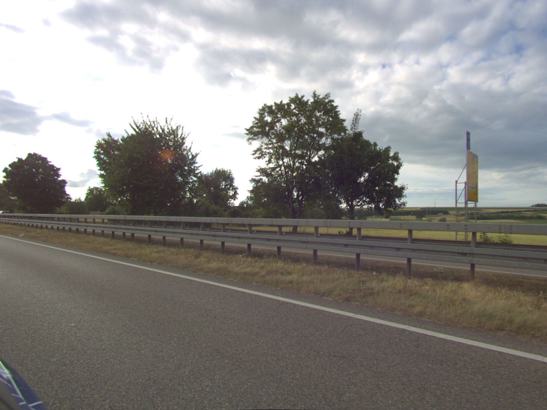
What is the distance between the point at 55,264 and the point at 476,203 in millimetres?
19152

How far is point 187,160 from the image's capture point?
37.2 meters

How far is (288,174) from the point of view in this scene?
2510 centimetres

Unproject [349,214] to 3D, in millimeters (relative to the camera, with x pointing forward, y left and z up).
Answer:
(23609, -5305, -604)

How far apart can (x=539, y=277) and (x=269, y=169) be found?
830 inches

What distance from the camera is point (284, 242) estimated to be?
972 centimetres

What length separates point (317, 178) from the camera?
76.3 feet

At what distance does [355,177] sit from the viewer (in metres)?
21.2

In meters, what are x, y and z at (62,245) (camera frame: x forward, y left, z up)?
(14.02, 8.56, -1.62)

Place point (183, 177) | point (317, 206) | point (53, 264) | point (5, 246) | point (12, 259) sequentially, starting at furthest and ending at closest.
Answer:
point (183, 177) > point (317, 206) > point (5, 246) > point (12, 259) > point (53, 264)

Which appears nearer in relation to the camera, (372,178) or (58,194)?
(372,178)

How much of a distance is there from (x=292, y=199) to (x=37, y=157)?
229ft

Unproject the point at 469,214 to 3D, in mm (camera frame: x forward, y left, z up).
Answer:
(18367, -10683, -514)

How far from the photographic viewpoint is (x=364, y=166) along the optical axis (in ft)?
70.4

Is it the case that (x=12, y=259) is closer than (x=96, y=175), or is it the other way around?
(x=12, y=259)

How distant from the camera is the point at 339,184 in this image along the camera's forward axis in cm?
2250

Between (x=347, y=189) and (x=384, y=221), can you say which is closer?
(x=384, y=221)

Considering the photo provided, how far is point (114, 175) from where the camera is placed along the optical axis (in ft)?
132

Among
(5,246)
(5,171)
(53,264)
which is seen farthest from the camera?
(5,171)

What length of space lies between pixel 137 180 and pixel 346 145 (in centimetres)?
2523

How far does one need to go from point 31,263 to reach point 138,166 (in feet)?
89.1

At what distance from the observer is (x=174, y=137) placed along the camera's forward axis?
40.8 m

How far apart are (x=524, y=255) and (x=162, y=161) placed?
1422 inches
